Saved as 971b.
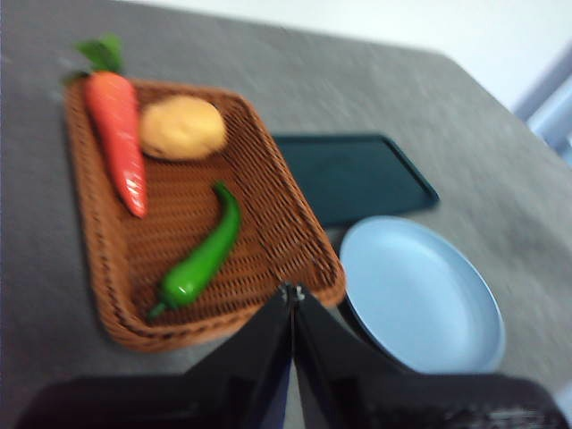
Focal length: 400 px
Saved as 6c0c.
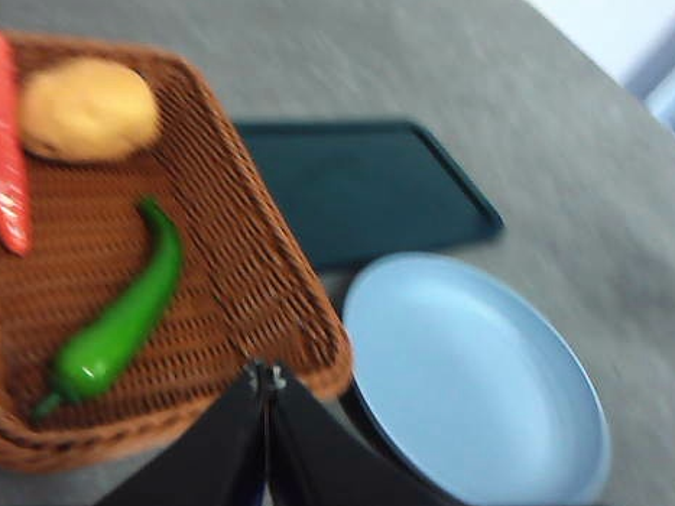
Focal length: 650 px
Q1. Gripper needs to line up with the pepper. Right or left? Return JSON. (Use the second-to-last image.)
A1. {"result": "left"}

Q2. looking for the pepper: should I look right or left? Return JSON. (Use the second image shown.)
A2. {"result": "left"}

